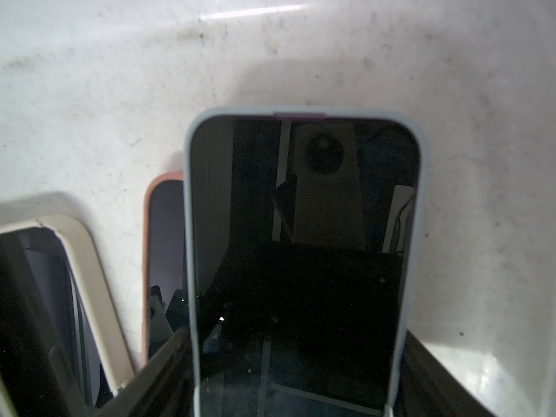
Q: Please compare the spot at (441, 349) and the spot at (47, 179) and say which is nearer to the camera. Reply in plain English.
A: I'd say the spot at (441, 349).
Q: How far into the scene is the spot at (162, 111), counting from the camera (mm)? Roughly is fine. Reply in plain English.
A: Estimated at 95 millimetres.
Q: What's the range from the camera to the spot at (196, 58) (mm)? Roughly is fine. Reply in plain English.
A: It's about 87 millimetres away.
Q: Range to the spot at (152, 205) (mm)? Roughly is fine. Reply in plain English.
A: It's 97 millimetres away.
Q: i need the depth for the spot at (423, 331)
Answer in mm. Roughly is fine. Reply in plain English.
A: The depth is 92 millimetres.
